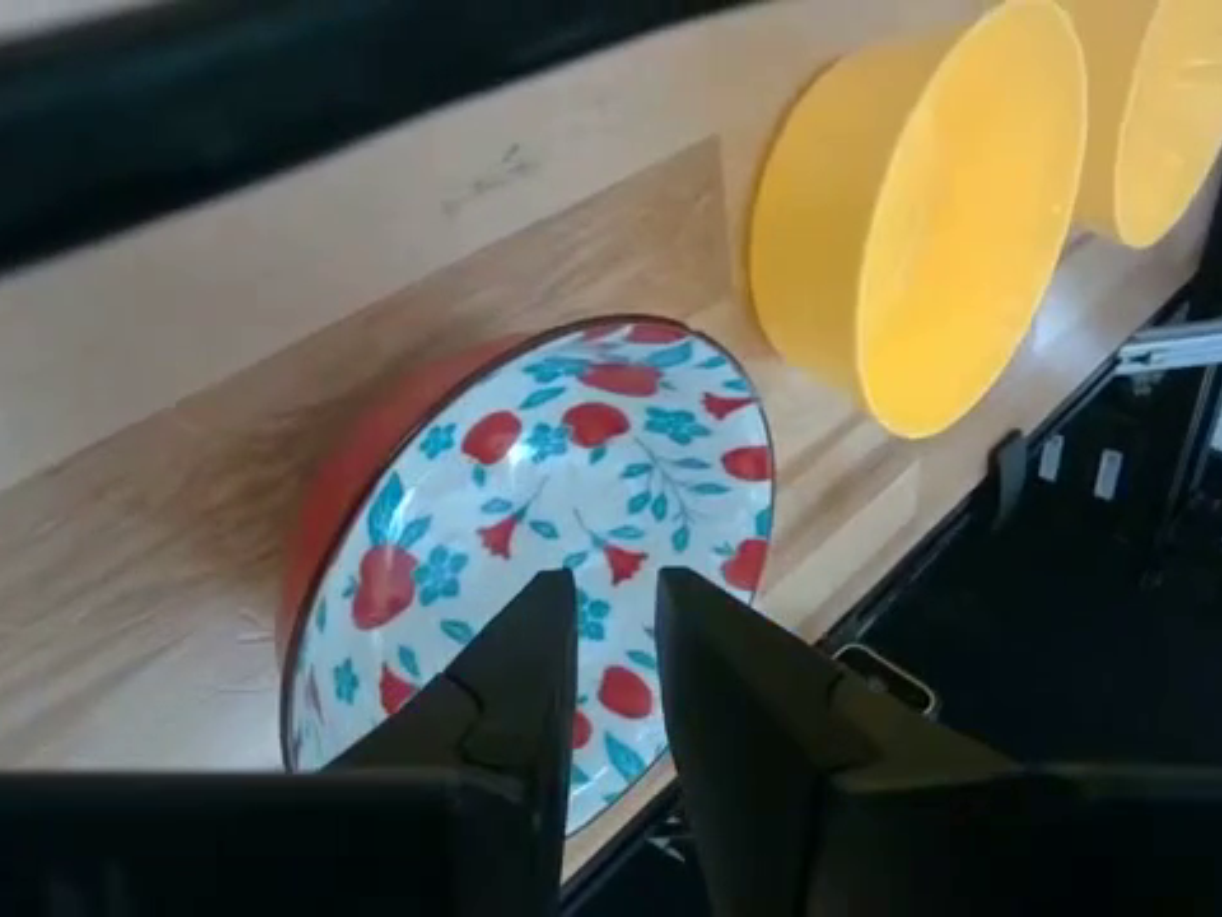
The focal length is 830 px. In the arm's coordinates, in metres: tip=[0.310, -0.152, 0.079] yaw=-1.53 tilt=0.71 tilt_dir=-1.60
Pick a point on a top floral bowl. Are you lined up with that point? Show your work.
Top floral bowl: at (568, 449)
Spot straight below the gripper: (310, 427)
Offset right in the picture ≈ 0.056 m
Offset up in the picture ≈ -0.013 m
Picture right, in the arm's axes = (cos(yaw), sin(yaw)) = (cos(-1.53), sin(-1.53)) = (0.041, -0.999)
Picture up, in the arm's axes = (-sin(yaw), cos(yaw)) = (0.999, 0.041)
Move = offset right × picture right + offset up × picture up = 0.056 × (0.041, -0.999) + (-0.013) × (0.999, 0.041) = (-0.011, -0.056) m
Goal = tip + move = (0.310, -0.152) + (-0.011, -0.056) = (0.299, -0.208) m
Length of the move = √((-0.011)² + (-0.056)²) = 0.057 m
Lined up (within 0.02 m)? 0.057 ≥ 0.02, so no
